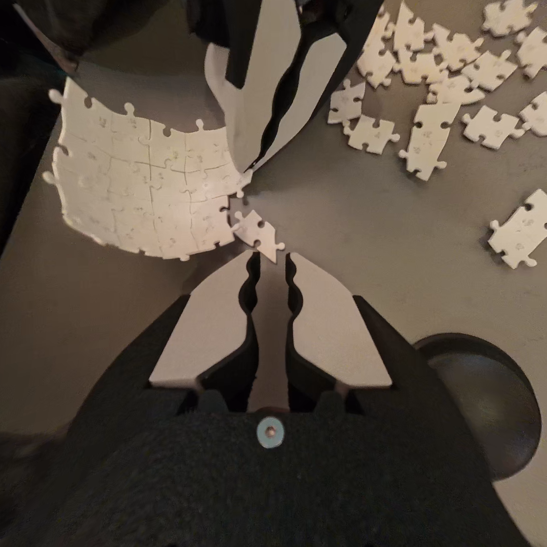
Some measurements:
Tell me how far into the scene pixel column 437, row 298 sits, measured from the camera.
(a) 2.9 inches
(b) 6.4 inches
=> (b) 6.4 inches
Can you tell how far pixel column 423, row 204 is from the camera?
(a) 4.3 inches
(b) 6.7 inches
=> (b) 6.7 inches
Is it pixel column 322, row 59 or pixel column 513, row 255 that's farther from the camera?
(a) pixel column 322, row 59
(b) pixel column 513, row 255
=> (b) pixel column 513, row 255
the camera and pixel column 78, row 13 more than 3.6 inches apart?
(a) No
(b) Yes
=> (b) Yes
For the log: distance between pixel column 513, row 255 and pixel column 92, row 334?
(a) 8.3 inches
(b) 12.2 inches
(c) 17.8 inches
(d) 5.7 inches
=> (b) 12.2 inches
Give me the range from the camera to pixel column 92, row 334.
(a) 7.0 inches
(b) 3.7 inches
=> (a) 7.0 inches
